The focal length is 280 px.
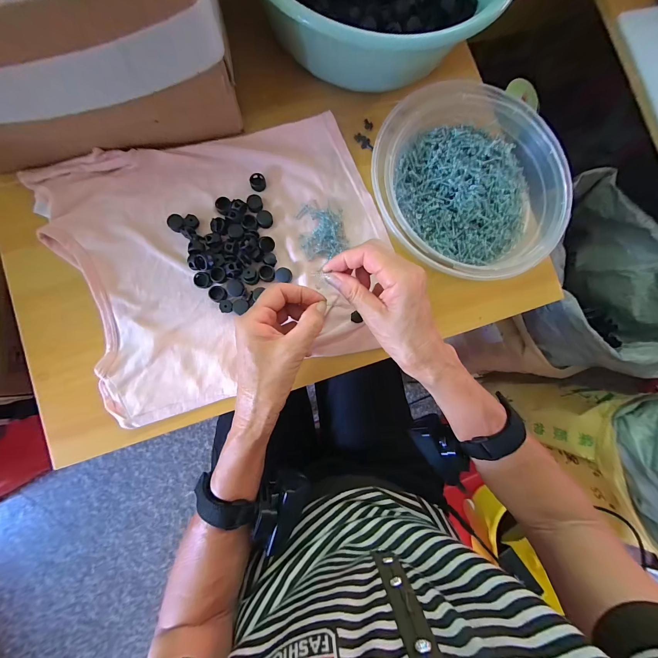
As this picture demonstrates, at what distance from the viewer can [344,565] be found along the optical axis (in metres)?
0.250

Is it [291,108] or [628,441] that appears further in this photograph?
[628,441]

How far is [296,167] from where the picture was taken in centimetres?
32.3

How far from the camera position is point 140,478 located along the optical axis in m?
0.742

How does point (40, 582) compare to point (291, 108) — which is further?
point (40, 582)

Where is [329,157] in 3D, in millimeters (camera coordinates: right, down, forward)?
(1, -199, 329)

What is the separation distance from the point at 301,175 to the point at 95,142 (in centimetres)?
20.8

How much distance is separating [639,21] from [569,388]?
67.1 cm

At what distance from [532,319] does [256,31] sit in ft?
1.918

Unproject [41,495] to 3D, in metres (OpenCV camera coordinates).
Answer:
(-0.730, 0.423, 0.718)

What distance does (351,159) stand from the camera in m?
0.335

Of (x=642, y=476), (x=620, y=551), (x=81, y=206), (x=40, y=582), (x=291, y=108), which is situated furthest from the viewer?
(x=40, y=582)

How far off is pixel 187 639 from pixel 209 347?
23.9 centimetres

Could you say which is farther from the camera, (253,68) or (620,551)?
(253,68)

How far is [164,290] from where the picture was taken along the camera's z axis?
11.99 inches

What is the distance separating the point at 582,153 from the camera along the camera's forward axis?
74.9 cm

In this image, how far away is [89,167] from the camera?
292mm

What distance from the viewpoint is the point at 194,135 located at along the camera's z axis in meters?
0.303

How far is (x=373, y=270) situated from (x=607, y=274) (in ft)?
2.042

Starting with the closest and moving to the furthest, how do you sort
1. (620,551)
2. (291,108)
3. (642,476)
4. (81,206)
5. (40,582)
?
(620,551)
(81,206)
(291,108)
(642,476)
(40,582)

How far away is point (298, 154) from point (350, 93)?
0.105 meters

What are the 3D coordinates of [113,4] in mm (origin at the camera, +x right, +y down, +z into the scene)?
(-140, -210, 183)

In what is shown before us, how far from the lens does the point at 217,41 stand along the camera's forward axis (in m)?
0.235
